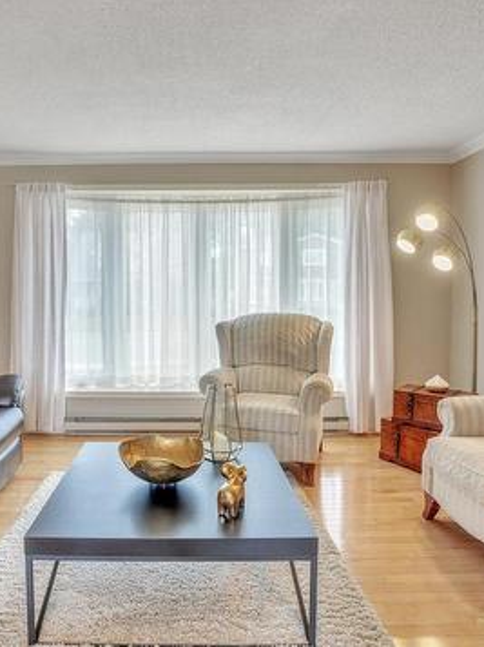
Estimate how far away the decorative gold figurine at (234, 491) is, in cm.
205.5
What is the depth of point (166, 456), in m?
2.471
